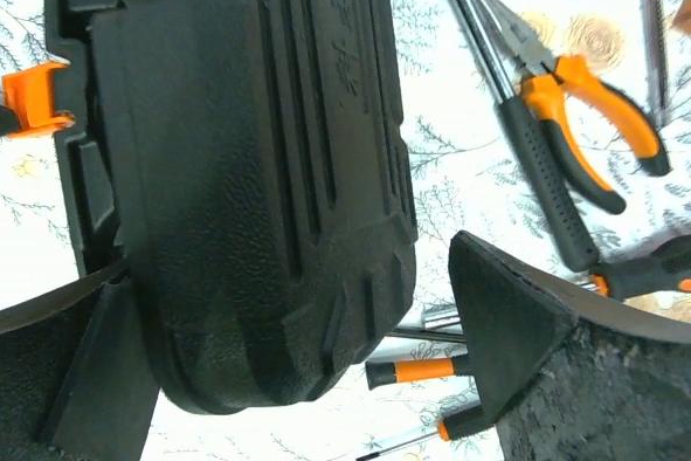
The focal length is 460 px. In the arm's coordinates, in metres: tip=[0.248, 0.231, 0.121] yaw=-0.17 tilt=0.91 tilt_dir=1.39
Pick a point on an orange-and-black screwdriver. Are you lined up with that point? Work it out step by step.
Orange-and-black screwdriver: at (414, 370)
Spot straight below the gripper: (318, 242)
Gap right in the picture ≈ 0.052 m
Gap up in the picture ≈ -0.080 m
Picture right, in the arm's axes = (cos(yaw), sin(yaw)) = (cos(-0.17), sin(-0.17)) = (0.986, -0.169)
Picture up, in the arm's axes = (-sin(yaw), cos(yaw)) = (0.169, 0.986)
Move = gap right · picture right + gap up · picture up = 0.052 · (0.986, -0.169) + (-0.080) · (0.169, 0.986) = (0.038, -0.088) m
Goal = tip + move = (0.248, 0.231) + (0.038, -0.088) = (0.286, 0.143) m
Distance to move = √(0.038² + (-0.088)²) = 0.096 m
Lined up (within 0.02 m)? 0.096 ≥ 0.02, so no
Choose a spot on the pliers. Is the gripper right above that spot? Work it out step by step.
Pliers: at (552, 77)
Spot straight below the gripper: (318, 242)
Gap right in the picture ≈ 0.132 m
Gap up in the picture ≈ 0.083 m
Picture right, in the arm's axes = (cos(yaw), sin(yaw)) = (cos(-0.17), sin(-0.17)) = (0.986, -0.169)
Picture up, in the arm's axes = (-sin(yaw), cos(yaw)) = (0.169, 0.986)
Move = gap right · picture right + gap up · picture up = 0.132 · (0.986, -0.169) + 0.083 · (0.169, 0.986) = (0.144, 0.060) m
Goal = tip + move = (0.248, 0.231) + (0.144, 0.060) = (0.392, 0.291) m
Distance to move = √(0.144² + 0.060²) = 0.156 m
Lined up (within 0.02 m)? 0.156 ≥ 0.02, so no
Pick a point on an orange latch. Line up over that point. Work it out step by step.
Orange latch: at (27, 89)
Spot straight below the gripper: (318, 242)
Gap right in the picture ≈ -0.158 m
Gap up in the picture ≈ 0.074 m
Picture right, in the arm's axes = (cos(yaw), sin(yaw)) = (cos(-0.17), sin(-0.17)) = (0.986, -0.169)
Picture up, in the arm's axes = (-sin(yaw), cos(yaw)) = (0.169, 0.986)
Move = gap right · picture right + gap up · picture up = -0.158 · (0.986, -0.169) + 0.074 · (0.169, 0.986) = (-0.143, 0.100) m
Goal = tip + move = (0.248, 0.231) + (-0.143, 0.100) = (0.105, 0.331) m
Distance to move = √((-0.143)² + 0.100²) = 0.174 m
Already lined up (within 0.02 m)? 0.174 ≥ 0.02, so no
